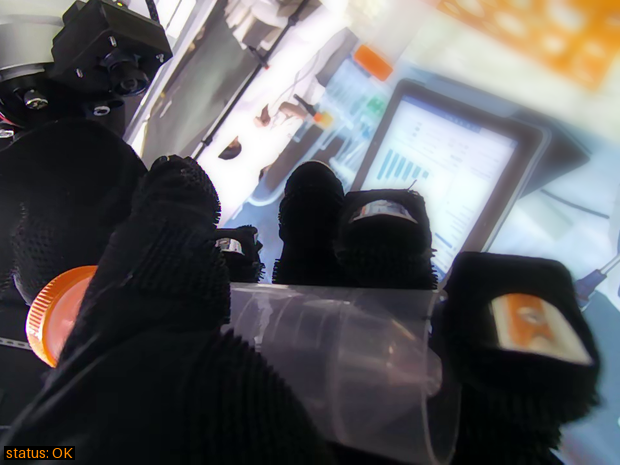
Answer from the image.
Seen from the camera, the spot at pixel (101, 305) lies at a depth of 6 cm.
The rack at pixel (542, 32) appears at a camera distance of 22 cm.
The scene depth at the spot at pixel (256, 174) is 116 cm.
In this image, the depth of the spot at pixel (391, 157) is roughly 86 cm.
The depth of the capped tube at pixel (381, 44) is 28 cm.
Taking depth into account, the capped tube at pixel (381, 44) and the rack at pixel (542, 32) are 11 cm apart.
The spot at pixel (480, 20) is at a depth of 26 cm.
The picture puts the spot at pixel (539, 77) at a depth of 41 cm.
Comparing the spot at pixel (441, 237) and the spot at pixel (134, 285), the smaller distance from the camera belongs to the spot at pixel (134, 285).
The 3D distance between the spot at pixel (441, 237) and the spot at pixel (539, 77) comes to 36 cm.
